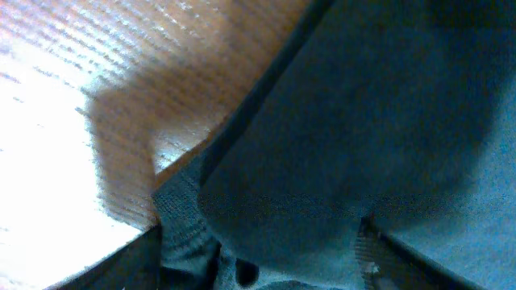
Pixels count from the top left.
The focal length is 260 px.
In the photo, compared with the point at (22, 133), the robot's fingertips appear lower.
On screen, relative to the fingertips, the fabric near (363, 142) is higher.
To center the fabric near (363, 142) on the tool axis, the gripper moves 3.6 cm to the right and 3.4 cm up.
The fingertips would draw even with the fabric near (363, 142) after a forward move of 1.1 cm.
